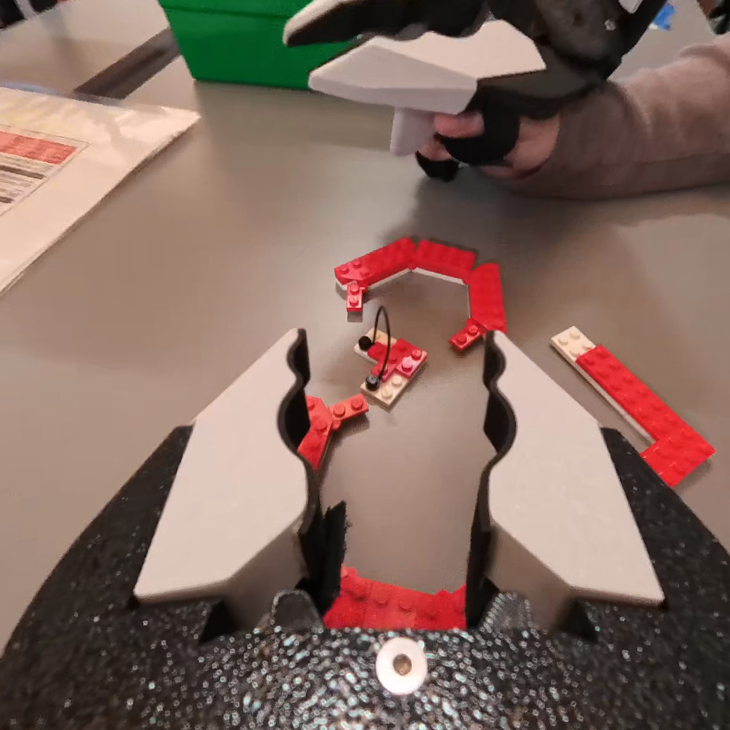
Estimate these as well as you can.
From the look of it, the point at (54, 591) is 6.4cm from the camera.
In this image, the depth of the point at (381, 331) is roughly 21.3cm.
The picture puts the point at (53, 433) at a depth of 18.7cm.
The distance from the camera to the point at (120, 142) is 31.8cm.
Measured from the camera, the farther of the point at (360, 413) and the point at (261, 341) is the point at (261, 341).
In this image, the depth of the point at (704, 382) is roughly 18.7cm.
The point at (704, 382) lies at a distance from the point at (53, 433) of about 29.3cm.
